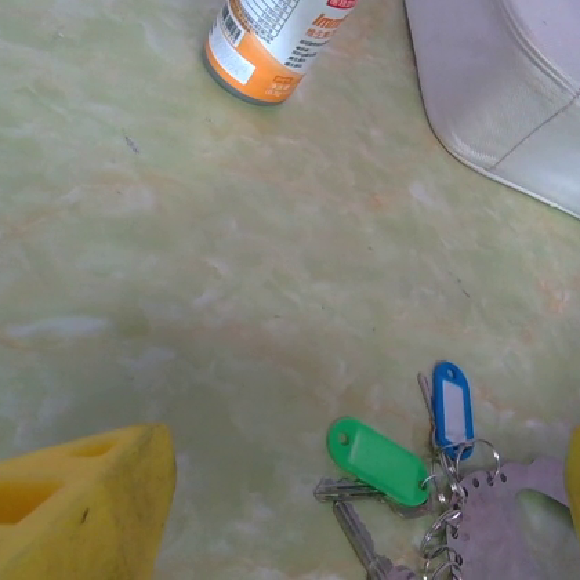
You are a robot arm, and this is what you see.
If the picture stays fixed, which way must the frame move to put the blue tag @ (453, 420) in the centre, left or right?
Right.
To make space for a caption beside the blue tag @ (453, 420), away from the bare silver key @ (352, 524), should the image be padded on the right or left edge?
Right.
